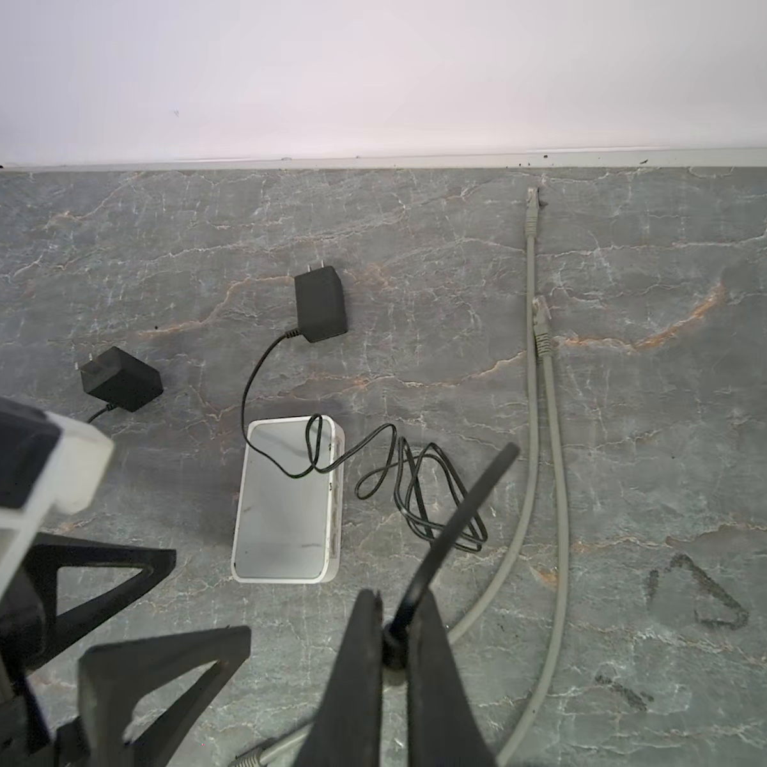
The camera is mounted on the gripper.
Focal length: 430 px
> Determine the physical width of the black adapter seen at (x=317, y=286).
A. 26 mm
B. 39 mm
B
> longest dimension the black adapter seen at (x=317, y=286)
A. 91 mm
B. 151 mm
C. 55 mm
C
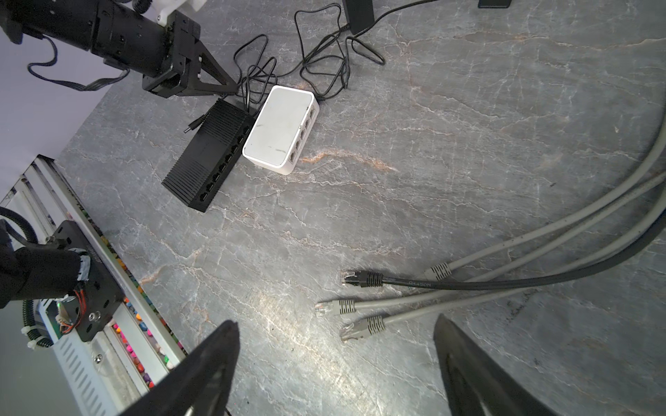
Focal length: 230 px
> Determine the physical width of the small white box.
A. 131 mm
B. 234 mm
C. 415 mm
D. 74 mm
D
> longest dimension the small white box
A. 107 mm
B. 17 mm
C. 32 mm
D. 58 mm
A
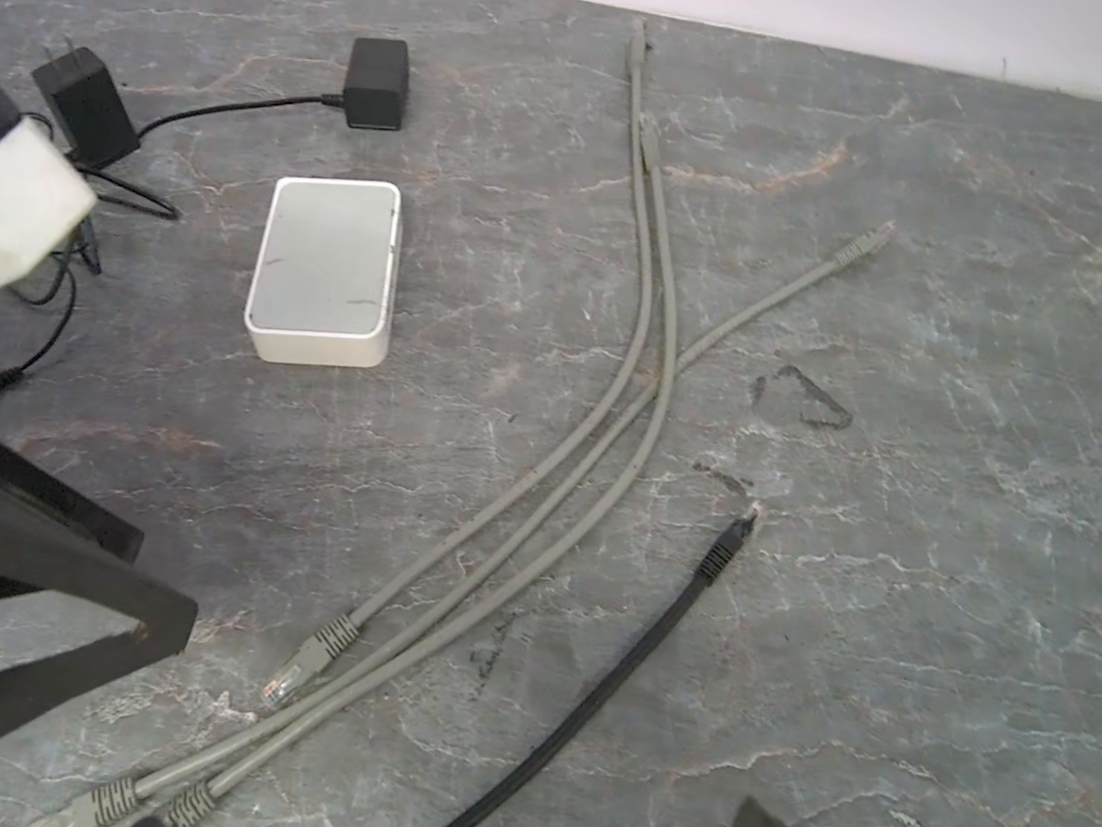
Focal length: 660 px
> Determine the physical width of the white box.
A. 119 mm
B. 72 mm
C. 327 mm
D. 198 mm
B
